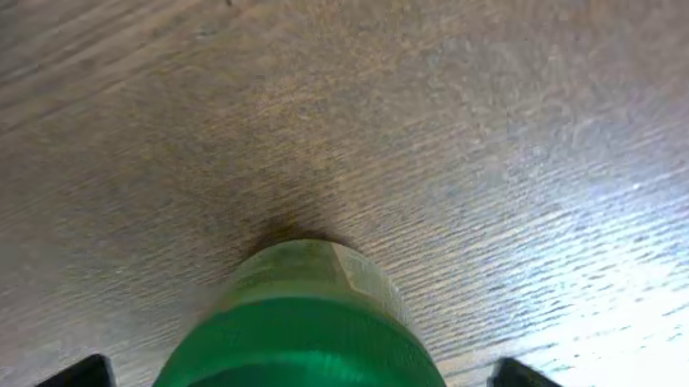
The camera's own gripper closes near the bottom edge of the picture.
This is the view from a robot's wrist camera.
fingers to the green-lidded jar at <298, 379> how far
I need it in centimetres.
2.9 cm.
